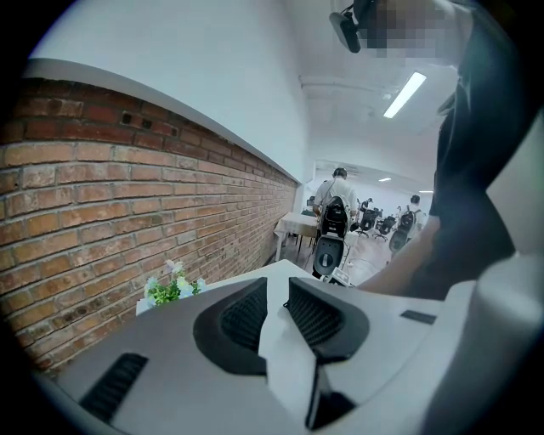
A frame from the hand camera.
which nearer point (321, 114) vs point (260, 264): point (260, 264)
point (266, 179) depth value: 1.3 m
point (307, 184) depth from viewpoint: 3.3 m
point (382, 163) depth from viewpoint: 2.5 m
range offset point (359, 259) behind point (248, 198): 1.6 m
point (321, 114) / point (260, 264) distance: 3.3 m
